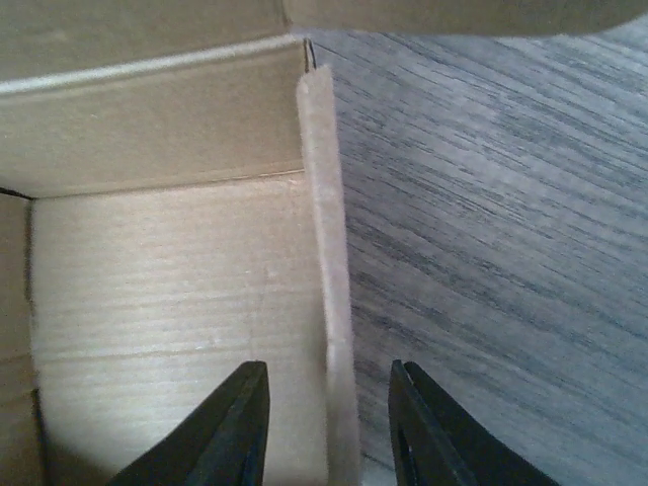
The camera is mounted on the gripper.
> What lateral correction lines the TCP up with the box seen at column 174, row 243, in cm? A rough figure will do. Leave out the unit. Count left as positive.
5
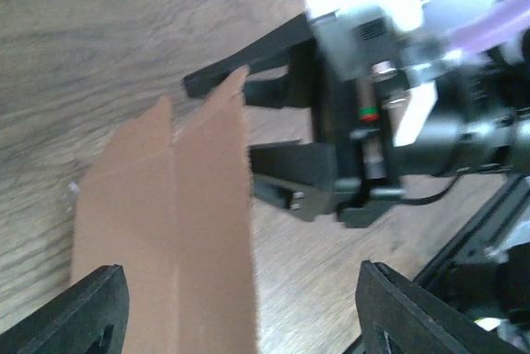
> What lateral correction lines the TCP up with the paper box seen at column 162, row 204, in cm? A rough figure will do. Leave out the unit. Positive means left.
4
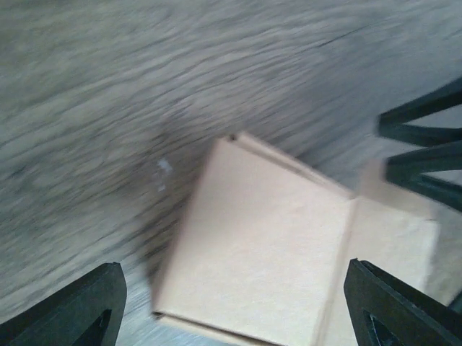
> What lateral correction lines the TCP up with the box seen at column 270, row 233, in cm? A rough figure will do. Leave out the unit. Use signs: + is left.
-2
